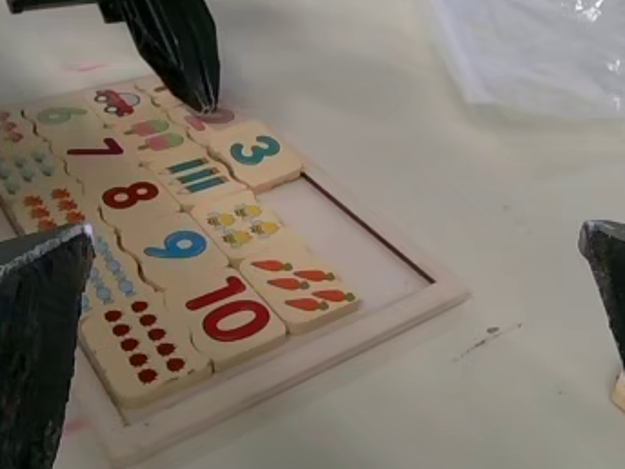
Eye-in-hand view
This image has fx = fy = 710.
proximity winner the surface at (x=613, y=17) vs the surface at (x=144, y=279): surface at (x=144, y=279)
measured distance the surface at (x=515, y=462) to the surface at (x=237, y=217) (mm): 123
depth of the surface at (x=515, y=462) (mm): 192
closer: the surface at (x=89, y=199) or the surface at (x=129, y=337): surface at (x=129, y=337)
